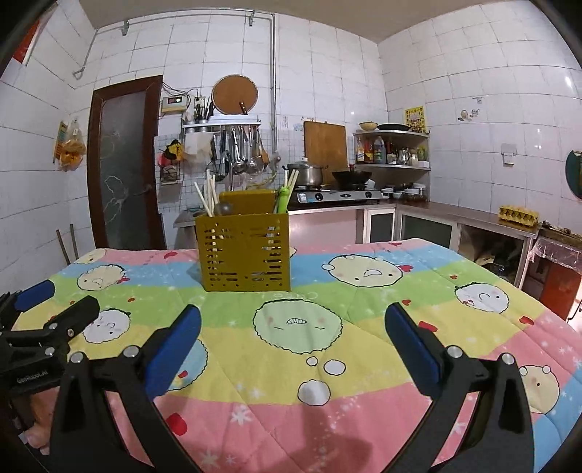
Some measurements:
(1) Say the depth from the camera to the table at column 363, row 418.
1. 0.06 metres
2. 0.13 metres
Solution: 2
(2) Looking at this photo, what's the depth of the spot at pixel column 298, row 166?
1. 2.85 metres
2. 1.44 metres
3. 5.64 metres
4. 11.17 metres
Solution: 2
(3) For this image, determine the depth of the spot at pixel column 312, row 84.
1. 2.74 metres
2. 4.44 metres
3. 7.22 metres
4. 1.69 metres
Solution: 4
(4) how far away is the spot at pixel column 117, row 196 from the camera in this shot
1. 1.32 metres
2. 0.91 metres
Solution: 1
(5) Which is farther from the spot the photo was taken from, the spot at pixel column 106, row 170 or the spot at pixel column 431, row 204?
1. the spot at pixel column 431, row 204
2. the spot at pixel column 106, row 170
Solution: 1
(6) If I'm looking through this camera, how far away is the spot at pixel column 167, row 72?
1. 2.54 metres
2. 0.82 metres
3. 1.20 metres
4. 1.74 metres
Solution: 3
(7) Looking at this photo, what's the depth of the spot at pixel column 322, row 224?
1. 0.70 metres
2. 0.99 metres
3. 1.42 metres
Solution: 3
